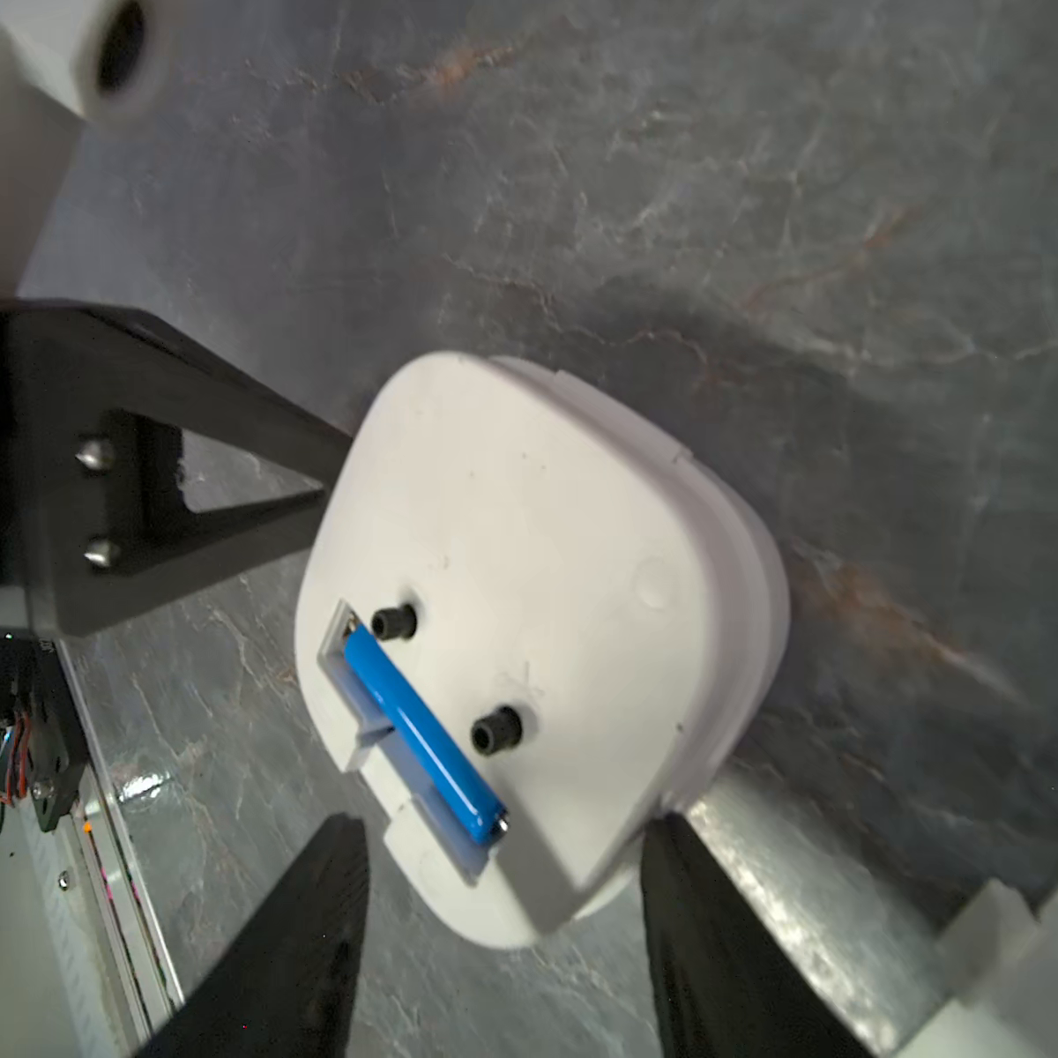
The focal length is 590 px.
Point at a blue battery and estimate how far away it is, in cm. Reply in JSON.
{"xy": [467, 795], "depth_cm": 10.6}
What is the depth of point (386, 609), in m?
0.12
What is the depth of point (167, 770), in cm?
27.0
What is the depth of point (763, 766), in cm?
11.3
